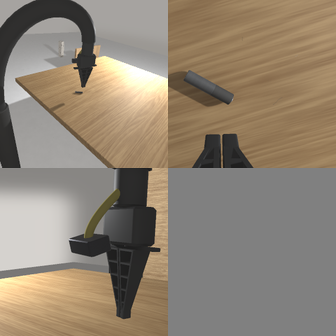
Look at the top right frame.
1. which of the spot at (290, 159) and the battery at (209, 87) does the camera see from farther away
the spot at (290, 159)
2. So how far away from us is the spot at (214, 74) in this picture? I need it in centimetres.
~17.0 cm
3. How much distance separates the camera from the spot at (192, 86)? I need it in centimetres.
~16.8 cm
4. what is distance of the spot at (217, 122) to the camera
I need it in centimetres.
~18.1 cm
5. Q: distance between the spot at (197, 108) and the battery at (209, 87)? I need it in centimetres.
~2.7 cm
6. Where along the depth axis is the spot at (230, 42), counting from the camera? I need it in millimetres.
~166 mm
